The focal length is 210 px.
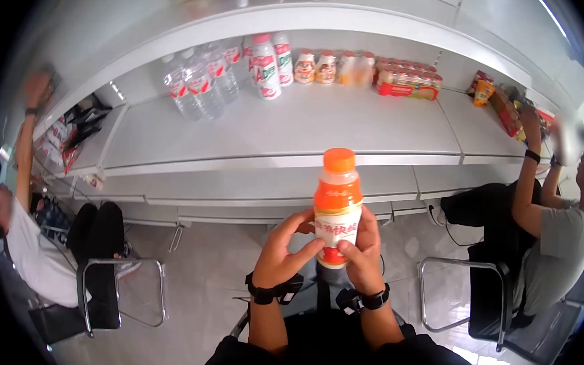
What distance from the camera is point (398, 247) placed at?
106.5 centimetres

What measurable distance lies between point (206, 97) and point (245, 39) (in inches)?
7.53

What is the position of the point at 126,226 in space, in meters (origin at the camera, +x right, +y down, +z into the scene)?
(-0.983, 0.263, 0.912)

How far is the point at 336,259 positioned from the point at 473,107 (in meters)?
0.827

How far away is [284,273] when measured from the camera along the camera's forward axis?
29.9cm

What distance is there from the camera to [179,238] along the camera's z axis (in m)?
1.204

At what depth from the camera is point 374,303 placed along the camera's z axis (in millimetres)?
305

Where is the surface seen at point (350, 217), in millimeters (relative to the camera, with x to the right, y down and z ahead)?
(77, 47, 265)

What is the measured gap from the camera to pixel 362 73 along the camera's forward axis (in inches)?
20.50

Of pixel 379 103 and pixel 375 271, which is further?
pixel 379 103

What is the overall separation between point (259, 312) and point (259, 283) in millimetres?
83

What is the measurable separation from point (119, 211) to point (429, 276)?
2.007 m

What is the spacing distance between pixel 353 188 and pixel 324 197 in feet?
0.129

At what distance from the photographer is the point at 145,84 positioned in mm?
599

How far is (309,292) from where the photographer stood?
1.520 ft

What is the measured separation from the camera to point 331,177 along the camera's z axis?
0.833ft

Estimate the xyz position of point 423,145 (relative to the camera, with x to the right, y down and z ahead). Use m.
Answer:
(0.417, -0.116, 0.553)

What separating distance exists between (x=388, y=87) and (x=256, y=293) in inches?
24.24

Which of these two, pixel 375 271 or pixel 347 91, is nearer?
pixel 375 271

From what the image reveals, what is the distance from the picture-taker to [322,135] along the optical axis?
1.811 feet
